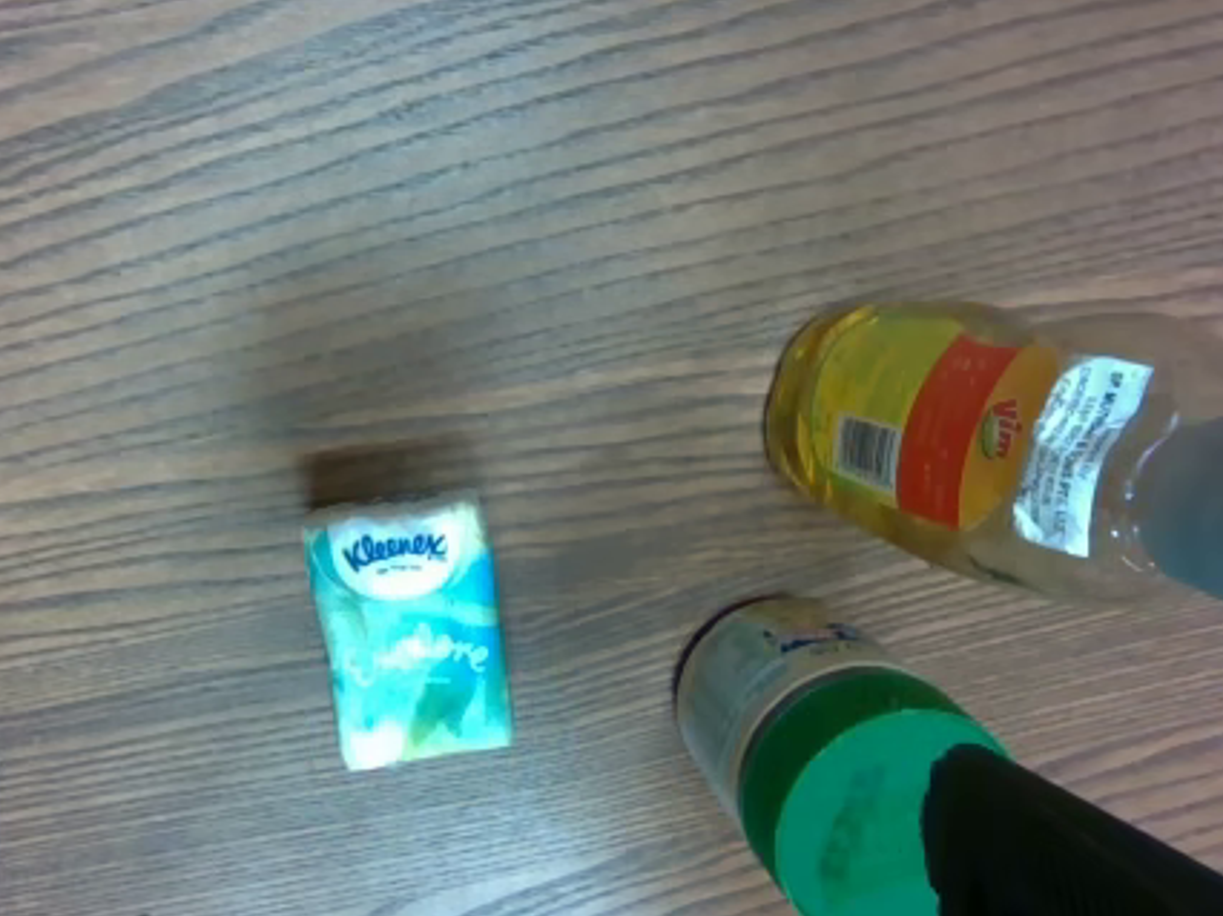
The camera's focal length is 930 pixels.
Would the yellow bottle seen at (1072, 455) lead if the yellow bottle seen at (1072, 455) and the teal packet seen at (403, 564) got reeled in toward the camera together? yes
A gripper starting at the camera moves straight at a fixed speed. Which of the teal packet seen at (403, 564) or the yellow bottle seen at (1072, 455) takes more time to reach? the teal packet
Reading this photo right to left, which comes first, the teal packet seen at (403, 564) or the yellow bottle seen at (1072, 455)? the yellow bottle
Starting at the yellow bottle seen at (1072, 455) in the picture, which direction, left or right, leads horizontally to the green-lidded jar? left
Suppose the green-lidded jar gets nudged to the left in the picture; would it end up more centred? yes
